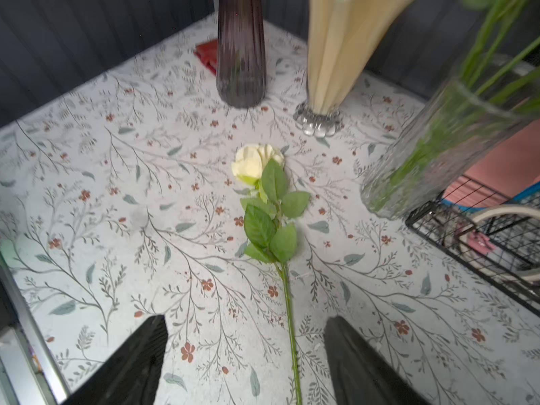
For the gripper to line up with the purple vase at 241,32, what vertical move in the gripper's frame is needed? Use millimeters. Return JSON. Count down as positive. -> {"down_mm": -143}
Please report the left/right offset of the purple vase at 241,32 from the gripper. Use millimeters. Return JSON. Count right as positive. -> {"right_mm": -14}
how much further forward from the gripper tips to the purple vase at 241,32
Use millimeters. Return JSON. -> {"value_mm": 347}
